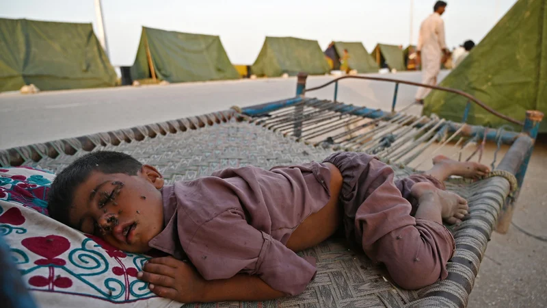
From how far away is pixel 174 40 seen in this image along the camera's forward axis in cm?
684

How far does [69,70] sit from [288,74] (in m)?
5.47

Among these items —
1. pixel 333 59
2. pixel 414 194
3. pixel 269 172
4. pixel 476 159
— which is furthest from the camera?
pixel 333 59

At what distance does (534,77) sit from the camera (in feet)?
10.5

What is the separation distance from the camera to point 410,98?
6129mm

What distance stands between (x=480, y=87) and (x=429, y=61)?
1197 millimetres

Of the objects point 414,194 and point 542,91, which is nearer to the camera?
point 414,194

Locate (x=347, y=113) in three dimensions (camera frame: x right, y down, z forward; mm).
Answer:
(575, -315, 2371)

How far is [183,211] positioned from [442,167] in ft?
3.80

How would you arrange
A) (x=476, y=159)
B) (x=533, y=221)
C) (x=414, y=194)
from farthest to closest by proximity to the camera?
1. (x=476, y=159)
2. (x=533, y=221)
3. (x=414, y=194)

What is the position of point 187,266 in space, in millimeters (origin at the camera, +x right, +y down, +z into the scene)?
(-182, 237, 644)

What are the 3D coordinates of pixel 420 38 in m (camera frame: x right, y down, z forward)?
(2.24, -1.76, 4.67)

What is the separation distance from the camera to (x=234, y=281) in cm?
67

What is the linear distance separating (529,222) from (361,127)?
48.1 inches

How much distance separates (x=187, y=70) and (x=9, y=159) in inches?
236

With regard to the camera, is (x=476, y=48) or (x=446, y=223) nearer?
(x=446, y=223)

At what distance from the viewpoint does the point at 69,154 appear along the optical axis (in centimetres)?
142

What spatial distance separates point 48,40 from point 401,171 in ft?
18.9

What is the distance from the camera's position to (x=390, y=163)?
1.56m

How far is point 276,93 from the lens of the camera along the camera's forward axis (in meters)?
5.47

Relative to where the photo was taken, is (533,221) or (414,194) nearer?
(414,194)

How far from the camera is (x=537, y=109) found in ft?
10.5

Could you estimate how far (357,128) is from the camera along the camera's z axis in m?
2.08
